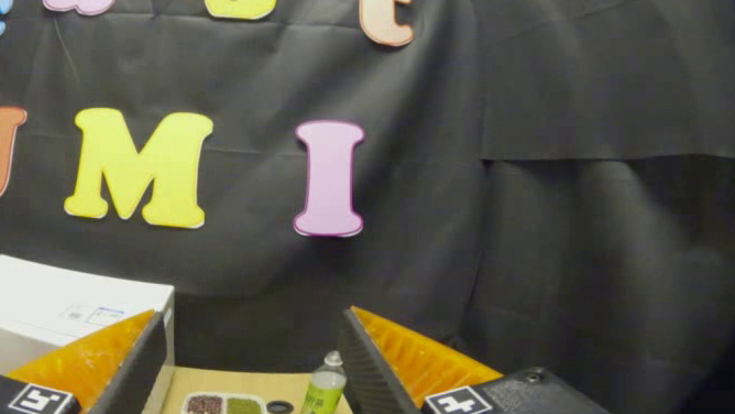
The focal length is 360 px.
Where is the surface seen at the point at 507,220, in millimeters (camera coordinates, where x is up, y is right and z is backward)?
(-48, 387, -897)

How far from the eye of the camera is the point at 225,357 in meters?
0.814

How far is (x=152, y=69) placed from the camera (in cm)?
67.3

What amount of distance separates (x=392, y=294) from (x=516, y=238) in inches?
14.85

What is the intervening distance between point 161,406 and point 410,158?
0.864 metres

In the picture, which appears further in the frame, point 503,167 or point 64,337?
point 503,167

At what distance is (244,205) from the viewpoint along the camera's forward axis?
2.614 feet

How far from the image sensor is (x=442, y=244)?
974 millimetres

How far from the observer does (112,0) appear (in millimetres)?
582

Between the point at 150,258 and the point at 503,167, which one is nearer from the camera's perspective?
the point at 150,258

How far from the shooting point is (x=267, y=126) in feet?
2.618

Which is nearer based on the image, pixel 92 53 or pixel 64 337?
pixel 64 337

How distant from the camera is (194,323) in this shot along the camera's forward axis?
2.534 feet

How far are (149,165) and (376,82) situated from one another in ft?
2.061

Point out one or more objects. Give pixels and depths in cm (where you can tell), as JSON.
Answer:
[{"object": "microwave", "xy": [31, 308], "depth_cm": 33.4}, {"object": "green-labelled bottle", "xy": [322, 393], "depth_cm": 52.5}, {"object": "small black ring", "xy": [280, 406]}]

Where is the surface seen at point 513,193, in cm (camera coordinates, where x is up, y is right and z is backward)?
(3.1, 39.8, -88.2)

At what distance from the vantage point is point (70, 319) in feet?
1.172

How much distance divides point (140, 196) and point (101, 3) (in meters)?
0.611
